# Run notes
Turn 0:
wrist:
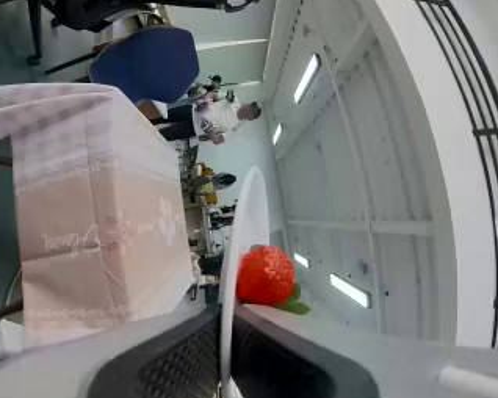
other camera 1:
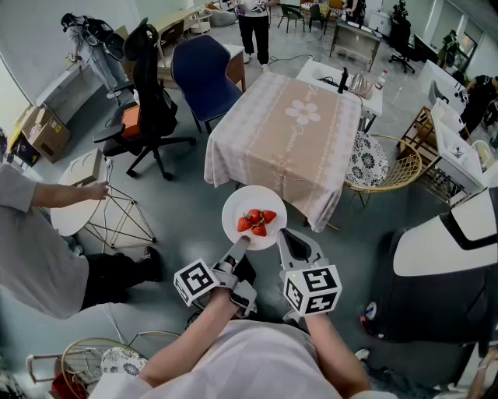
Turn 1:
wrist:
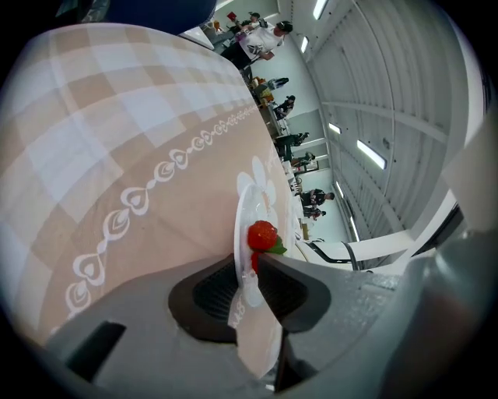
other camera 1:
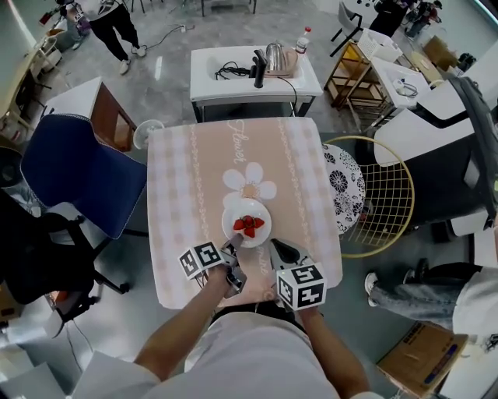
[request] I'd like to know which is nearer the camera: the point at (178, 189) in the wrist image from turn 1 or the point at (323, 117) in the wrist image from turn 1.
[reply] The point at (178, 189) in the wrist image from turn 1 is in front.
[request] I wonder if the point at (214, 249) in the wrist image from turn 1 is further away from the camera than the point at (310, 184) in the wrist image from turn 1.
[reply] No
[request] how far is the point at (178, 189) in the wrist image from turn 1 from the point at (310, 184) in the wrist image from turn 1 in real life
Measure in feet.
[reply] About 18 ft apart.
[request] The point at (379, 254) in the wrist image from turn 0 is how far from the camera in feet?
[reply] Roughly 9 ft.
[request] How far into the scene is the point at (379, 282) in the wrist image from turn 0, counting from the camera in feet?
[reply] I'd estimate 9 ft.
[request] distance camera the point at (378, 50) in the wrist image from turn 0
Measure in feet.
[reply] It's about 7 ft away.
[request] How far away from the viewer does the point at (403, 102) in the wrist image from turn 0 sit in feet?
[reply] It's 6 ft away.
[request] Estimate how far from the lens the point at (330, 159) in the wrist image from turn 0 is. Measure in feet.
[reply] It's 12 ft away.
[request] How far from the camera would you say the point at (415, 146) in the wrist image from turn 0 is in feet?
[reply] Around 6 ft.
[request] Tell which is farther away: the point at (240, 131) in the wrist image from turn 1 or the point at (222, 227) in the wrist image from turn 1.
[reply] Looks like the point at (240, 131) in the wrist image from turn 1.
